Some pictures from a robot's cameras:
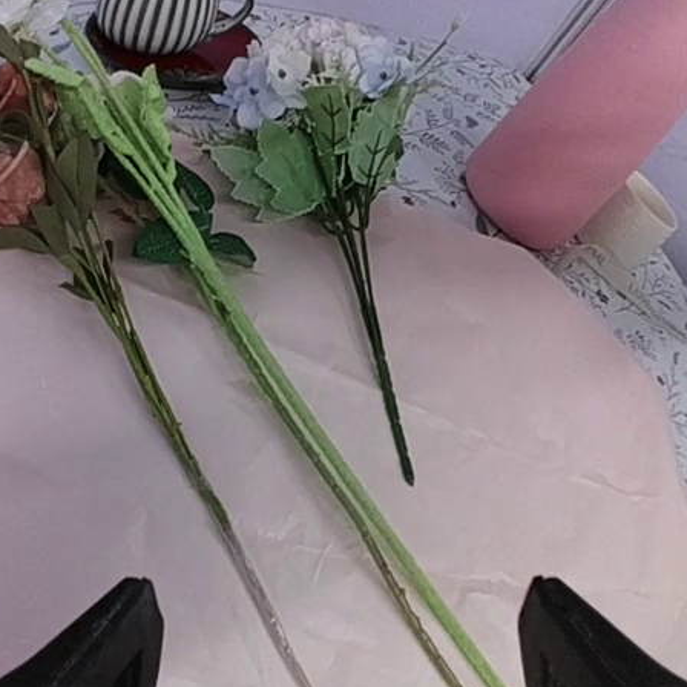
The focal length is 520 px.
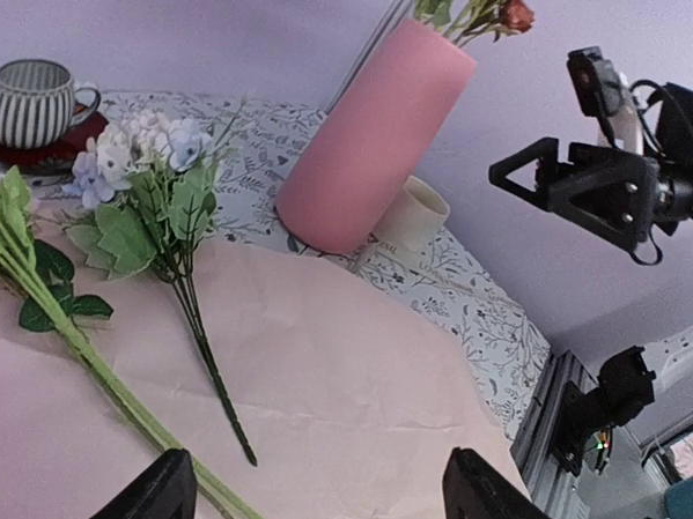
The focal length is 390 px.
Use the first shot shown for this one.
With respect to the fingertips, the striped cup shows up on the left side of the frame.
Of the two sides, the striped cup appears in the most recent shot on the left.
